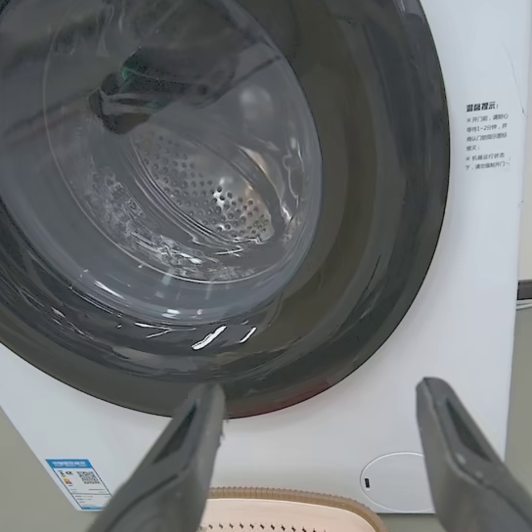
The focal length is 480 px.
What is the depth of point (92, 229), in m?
0.478
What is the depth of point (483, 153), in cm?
35.7
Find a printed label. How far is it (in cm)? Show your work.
Position in the image: (484, 157)
Edge pixels: (487, 102), (487, 169)
Apparent span = 169 - 102 = 67 px
Real span ≈ 4.8 cm
Depth = focal length * real span / apparent span = 480 * 4.8 / 67 = 34.4 cm
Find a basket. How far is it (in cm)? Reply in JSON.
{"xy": [262, 524], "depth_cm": 52.2}
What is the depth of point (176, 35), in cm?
36.9
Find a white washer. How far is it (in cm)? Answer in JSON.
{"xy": [324, 30], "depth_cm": 32.1}
